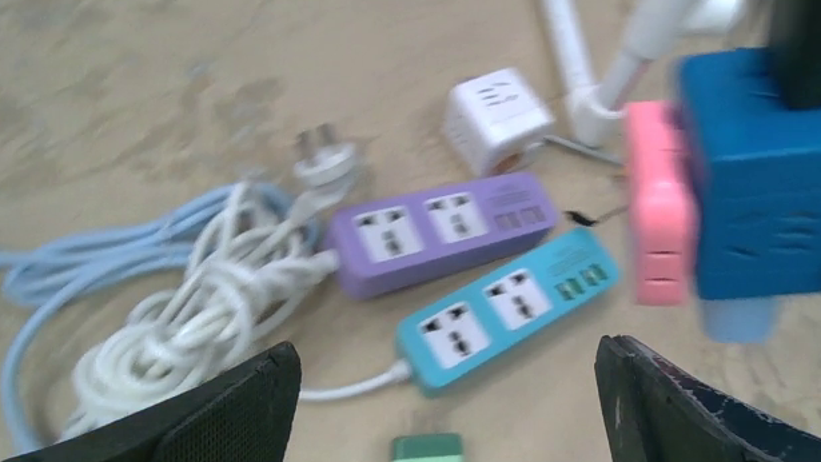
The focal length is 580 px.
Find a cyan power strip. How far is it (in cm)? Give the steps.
Location: (461, 333)
Edge pixels: (487, 275), (525, 340)
Size in pixels = √((525 - 487)² + (340 - 275)²) = 75 px
Physical size ≈ 4.9 cm
Depth = focal length × physical size / size in pixels = 580 × 4.9 / 75 = 37.9 cm
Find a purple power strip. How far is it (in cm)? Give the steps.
Location: (406, 239)
Edge pixels: (431, 189), (455, 272)
Size in pixels = √((455 - 431)² + (272 - 189)²) = 86 px
Physical size ≈ 5.7 cm
Depth = focal length × physical size / size in pixels = 580 × 5.7 / 86 = 38.4 cm
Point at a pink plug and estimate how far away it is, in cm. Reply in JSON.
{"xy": [661, 203], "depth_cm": 17.2}
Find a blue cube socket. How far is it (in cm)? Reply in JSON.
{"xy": [810, 176], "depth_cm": 15.3}
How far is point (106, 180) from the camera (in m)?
0.38
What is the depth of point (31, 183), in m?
0.37
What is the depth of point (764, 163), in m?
0.15
